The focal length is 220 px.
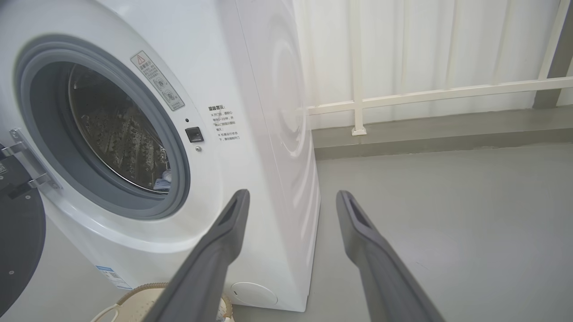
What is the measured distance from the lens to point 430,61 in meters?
0.902

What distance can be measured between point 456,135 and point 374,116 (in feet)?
1.173

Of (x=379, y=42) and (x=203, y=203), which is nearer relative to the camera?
(x=203, y=203)

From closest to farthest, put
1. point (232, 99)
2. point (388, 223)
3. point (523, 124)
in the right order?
point (232, 99), point (388, 223), point (523, 124)

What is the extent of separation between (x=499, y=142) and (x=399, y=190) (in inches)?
19.82

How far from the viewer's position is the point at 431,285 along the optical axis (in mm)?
484

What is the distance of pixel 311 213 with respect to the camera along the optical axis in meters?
0.613

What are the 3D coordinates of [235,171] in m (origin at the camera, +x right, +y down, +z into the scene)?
(-0.069, -0.009, 0.298)

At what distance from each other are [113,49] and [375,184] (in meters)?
0.806

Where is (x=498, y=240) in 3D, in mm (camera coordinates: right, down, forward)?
(532, 156, 538)

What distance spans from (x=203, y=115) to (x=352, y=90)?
0.900 meters

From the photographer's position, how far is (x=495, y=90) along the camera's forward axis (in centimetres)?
89.5

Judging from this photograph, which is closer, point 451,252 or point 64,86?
point 64,86

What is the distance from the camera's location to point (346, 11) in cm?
85.3

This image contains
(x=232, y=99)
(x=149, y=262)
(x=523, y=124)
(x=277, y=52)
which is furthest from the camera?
(x=523, y=124)

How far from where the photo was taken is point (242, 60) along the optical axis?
0.242m

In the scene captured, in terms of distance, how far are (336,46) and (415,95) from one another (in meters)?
0.404

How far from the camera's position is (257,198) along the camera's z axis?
313mm

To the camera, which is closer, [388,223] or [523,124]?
[388,223]

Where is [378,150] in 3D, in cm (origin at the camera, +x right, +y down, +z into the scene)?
(40.8, -12.8, 98.0)

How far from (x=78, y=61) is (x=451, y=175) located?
3.333 ft

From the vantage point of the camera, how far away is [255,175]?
0.293 metres

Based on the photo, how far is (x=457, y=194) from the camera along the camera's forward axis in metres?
0.702
